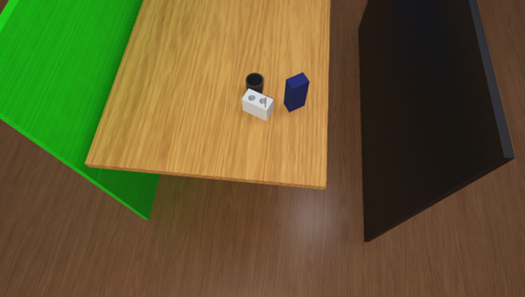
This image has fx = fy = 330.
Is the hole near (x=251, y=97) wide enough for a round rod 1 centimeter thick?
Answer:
Yes
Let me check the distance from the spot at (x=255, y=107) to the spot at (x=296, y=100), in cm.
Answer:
Approx. 12 centimeters
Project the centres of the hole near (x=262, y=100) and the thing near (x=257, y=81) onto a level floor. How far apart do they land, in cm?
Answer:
Approx. 9 centimeters
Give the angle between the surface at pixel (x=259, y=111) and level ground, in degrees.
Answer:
Approx. 90 deg
